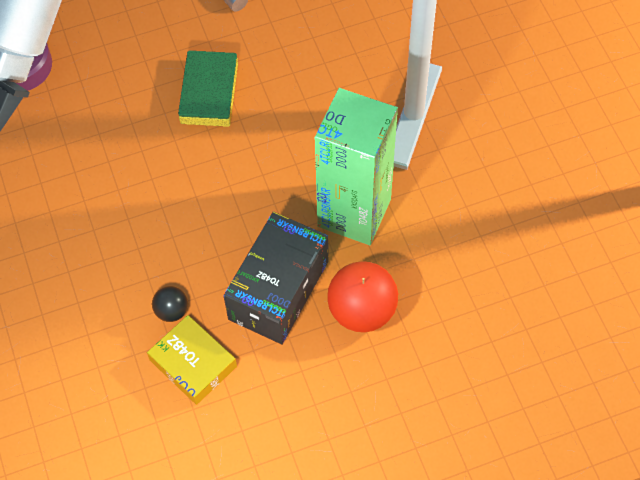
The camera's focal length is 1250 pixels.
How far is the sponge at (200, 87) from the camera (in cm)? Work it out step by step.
True size ≈ 6.8 cm
Edge pixels: (182, 85), (234, 91)
Apparent size = sqrt((234 - 182)^2 + (91 - 85)^2) = 52 px
Distance = focal length * true size / apparent size = 1250 * 6.8 / 52 = 163.5 cm
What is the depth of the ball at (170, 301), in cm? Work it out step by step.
True size ≈ 4.1 cm
Edge pixels: (170, 286), (170, 321)
Apparent size = 321 - 286 = 35 px
Distance = focal length * true size / apparent size = 1250 * 4.1 / 35 = 146.4 cm
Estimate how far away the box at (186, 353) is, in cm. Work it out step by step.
True size ≈ 8.4 cm
Edge pixels: (167, 334), (217, 384)
Apparent size = sqrt((217 - 167)^2 + (384 - 334)^2) = 71 px
Distance = focal length * true size / apparent size = 1250 * 8.4 / 71 = 147.9 cm
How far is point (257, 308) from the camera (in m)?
1.42
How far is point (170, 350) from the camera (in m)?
1.44
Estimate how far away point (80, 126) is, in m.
1.61
